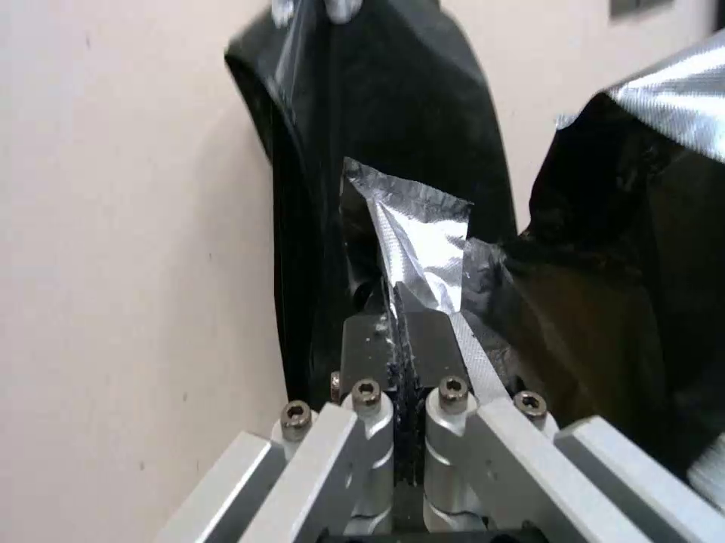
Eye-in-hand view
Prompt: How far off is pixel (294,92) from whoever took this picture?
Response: approximately 11.5 in

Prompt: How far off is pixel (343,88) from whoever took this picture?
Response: approximately 11.9 in

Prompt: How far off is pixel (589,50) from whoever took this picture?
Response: approximately 17.7 in

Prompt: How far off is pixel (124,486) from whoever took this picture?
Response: approximately 16.4 in

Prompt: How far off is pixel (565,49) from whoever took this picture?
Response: approximately 17.8 in

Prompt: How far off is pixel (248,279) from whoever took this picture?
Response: approximately 17.1 in

